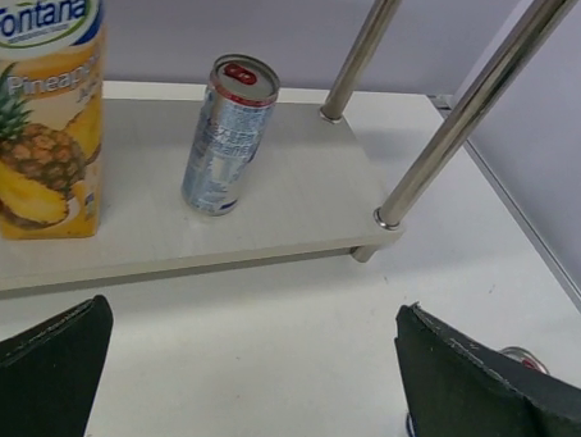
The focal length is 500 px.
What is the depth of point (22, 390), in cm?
9.8
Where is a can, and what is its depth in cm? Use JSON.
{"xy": [243, 87], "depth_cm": 36.0}
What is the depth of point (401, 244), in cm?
60.6
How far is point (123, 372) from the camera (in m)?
0.414
